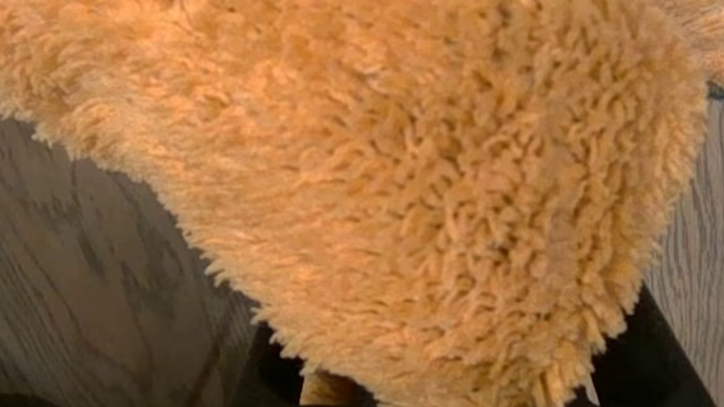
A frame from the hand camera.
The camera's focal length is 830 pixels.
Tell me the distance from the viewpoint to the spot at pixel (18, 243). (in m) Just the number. 0.504
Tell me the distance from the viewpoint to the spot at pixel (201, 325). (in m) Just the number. 0.529
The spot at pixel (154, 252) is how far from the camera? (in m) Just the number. 0.506
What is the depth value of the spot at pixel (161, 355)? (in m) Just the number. 0.539
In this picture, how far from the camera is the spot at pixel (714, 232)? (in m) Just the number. 0.498
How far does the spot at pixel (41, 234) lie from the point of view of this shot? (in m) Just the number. 0.501
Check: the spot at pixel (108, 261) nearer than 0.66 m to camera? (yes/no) yes
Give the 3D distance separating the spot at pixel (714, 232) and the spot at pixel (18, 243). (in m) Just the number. 0.423
